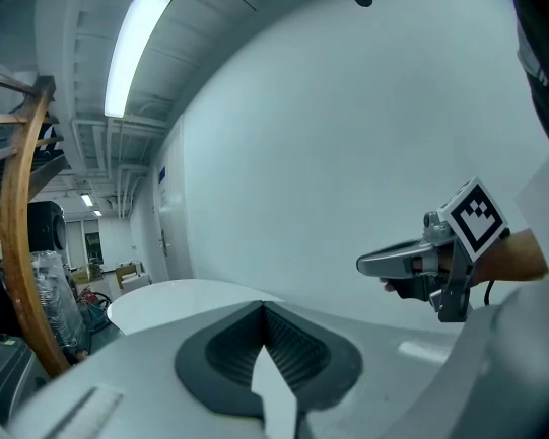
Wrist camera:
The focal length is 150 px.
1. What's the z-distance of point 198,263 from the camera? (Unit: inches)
I'd say 39.4 inches.
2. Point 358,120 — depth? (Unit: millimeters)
I'd say 390 millimeters.
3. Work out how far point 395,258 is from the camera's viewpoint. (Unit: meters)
Its depth is about 0.168 meters.
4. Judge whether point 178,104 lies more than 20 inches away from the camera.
yes
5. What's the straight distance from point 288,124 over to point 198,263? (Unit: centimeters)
102.0 centimeters
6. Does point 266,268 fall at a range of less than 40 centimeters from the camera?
no
